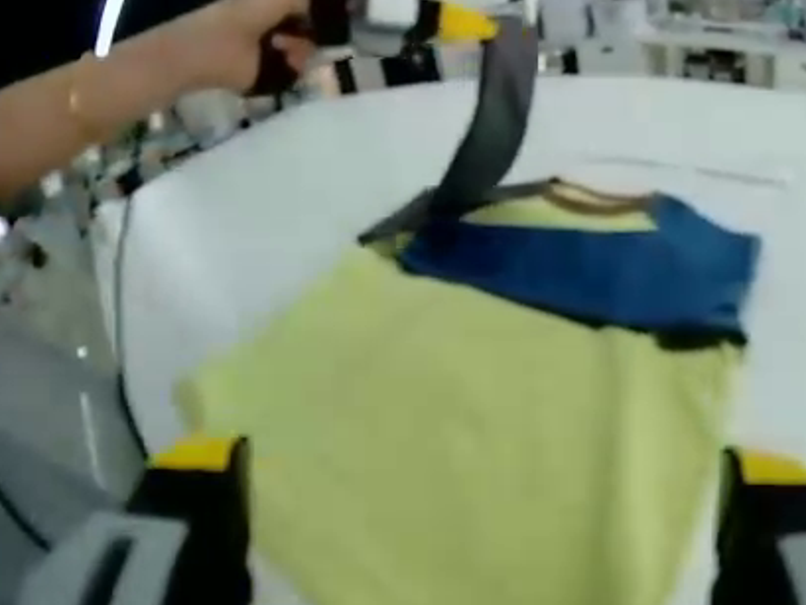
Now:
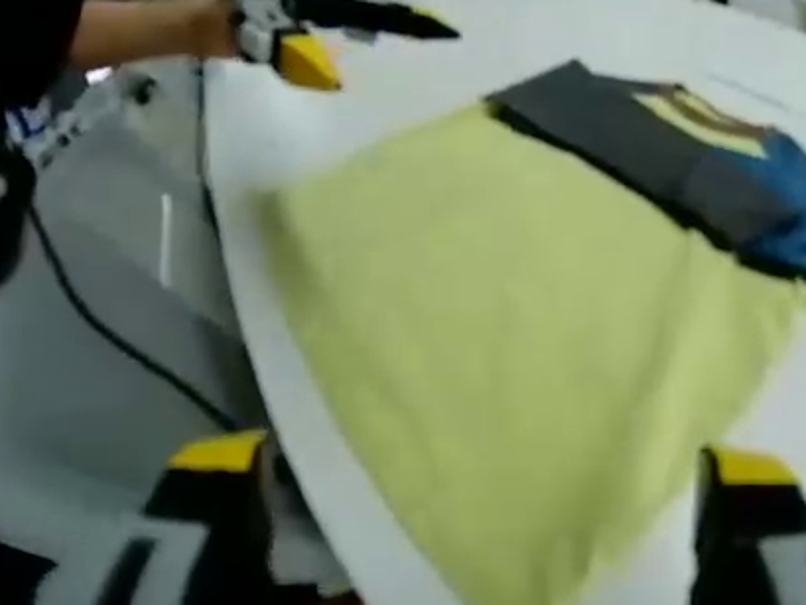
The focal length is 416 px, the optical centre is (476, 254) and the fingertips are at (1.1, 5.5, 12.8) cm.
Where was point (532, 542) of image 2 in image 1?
out of view
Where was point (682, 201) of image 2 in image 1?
[587, 304]
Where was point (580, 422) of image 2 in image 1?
[554, 555]
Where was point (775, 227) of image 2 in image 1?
[685, 297]
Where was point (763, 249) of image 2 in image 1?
[679, 323]
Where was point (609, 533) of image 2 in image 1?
out of view
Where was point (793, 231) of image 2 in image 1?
[703, 295]
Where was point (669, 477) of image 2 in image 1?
[659, 575]
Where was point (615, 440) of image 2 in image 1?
[595, 558]
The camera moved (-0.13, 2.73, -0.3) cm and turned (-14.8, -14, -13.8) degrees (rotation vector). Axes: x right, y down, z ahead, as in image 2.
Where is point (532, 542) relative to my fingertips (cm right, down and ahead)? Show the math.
In image 1: out of view, so can't triangulate
Depth ≈ 13.6 cm
Right of the camera ≈ 2.3 cm
Down from the camera ≈ 11.5 cm
Offset = (right, down, depth) - fingertips = (2.3, 11.5, 13.6) - (1.1, 5.5, 12.8) = (1.2, 6.0, 0.8) cm
Between the fingers? no
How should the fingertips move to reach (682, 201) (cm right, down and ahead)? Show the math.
In image 1: (587, 304)
Lens distortion: too large to triangulate
Depth ≈ 25.8 cm
Right of the camera ≈ 14.1 cm
Down from the camera ≈ -3.6 cm
Offset = (right, down, depth) - fingertips = (14.1, -3.6, 25.8) - (1.1, 5.5, 12.8) = (13.0, -9.1, 13.0) cm
Between the fingers? no
